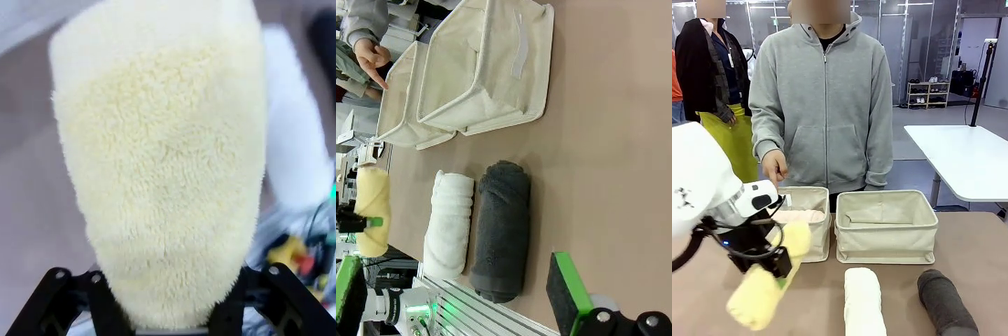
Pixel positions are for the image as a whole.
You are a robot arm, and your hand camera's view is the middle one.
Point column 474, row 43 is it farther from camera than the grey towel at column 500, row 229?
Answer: yes
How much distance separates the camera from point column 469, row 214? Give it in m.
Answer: About 0.643 metres from the camera.
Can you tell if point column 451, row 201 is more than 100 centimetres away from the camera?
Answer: no
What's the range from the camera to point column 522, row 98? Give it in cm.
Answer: I'd say 51.8 centimetres.
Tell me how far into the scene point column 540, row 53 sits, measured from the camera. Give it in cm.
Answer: It's roughly 53.4 centimetres from the lens.
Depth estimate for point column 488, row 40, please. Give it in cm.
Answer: Its depth is about 45.9 centimetres.
